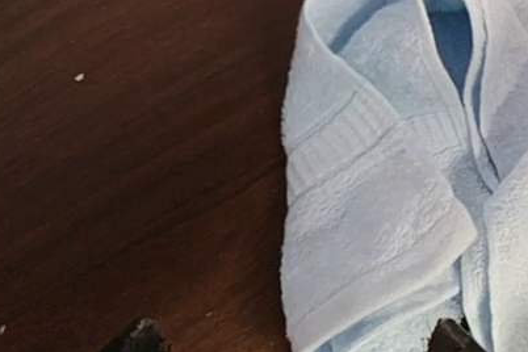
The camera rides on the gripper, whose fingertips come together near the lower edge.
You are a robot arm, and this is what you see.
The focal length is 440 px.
the towel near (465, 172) depth along approach from the fingertips:
4.1 inches
the towel side relative to gripper (left/right):
right
